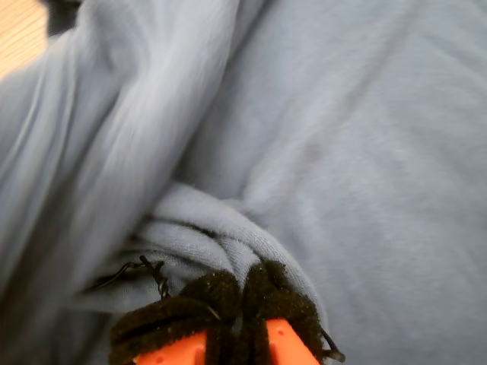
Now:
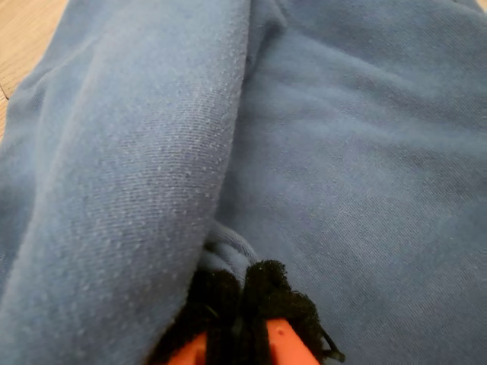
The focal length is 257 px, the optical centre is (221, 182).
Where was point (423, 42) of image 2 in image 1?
out of view
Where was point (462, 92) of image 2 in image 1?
out of view
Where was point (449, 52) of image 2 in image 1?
out of view
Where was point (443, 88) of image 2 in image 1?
out of view
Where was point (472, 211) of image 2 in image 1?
out of view
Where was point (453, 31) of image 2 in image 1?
out of view
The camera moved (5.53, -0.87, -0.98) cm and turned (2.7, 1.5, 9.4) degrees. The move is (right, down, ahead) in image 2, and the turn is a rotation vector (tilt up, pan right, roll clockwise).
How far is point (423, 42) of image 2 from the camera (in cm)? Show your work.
Match in image 1: out of view, so can't triangulate
Depth ~ 9.4 cm
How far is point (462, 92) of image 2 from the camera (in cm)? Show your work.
Match in image 1: out of view, so can't triangulate
Depth ~ 8.9 cm
